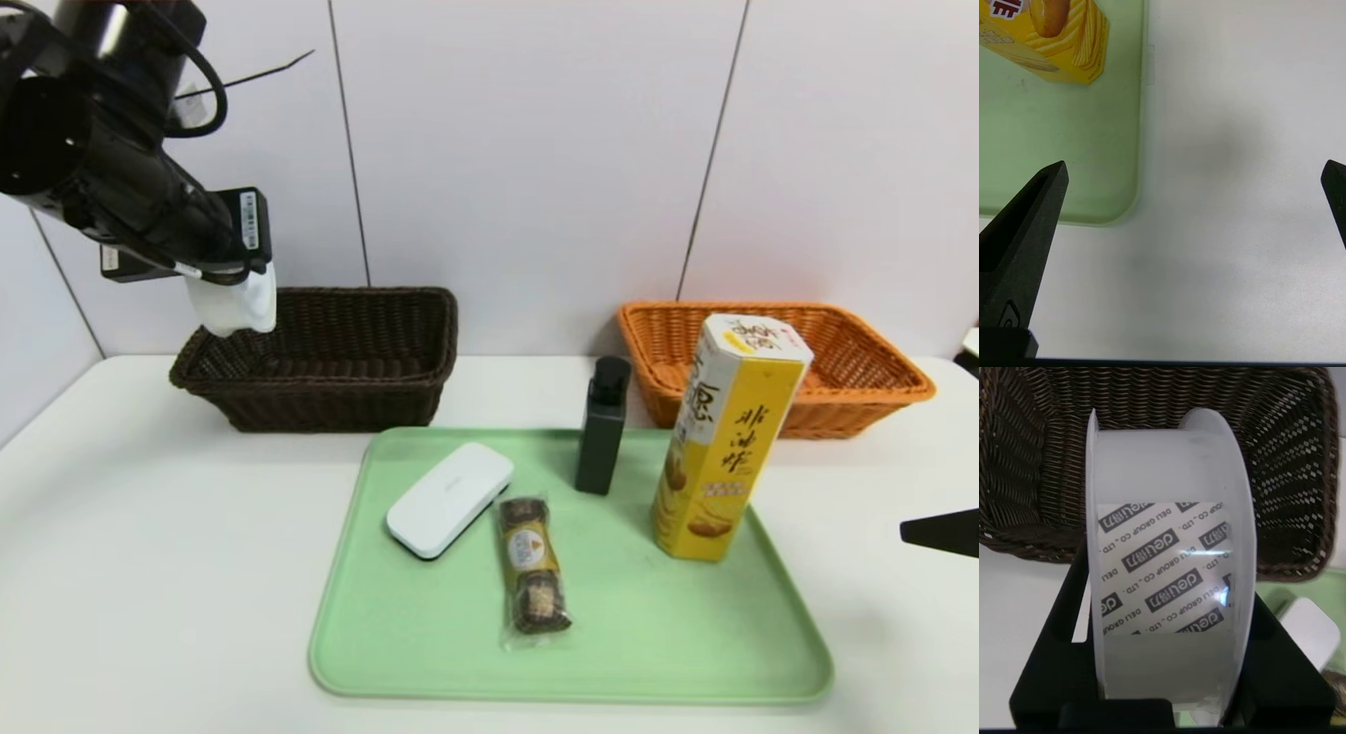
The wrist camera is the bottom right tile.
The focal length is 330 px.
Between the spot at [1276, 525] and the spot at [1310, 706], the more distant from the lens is the spot at [1276, 525].
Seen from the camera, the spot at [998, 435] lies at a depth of two hundred sixty-six millimetres.
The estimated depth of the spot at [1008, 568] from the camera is three hundred twenty-nine millimetres.
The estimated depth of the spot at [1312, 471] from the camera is three hundred nine millimetres.
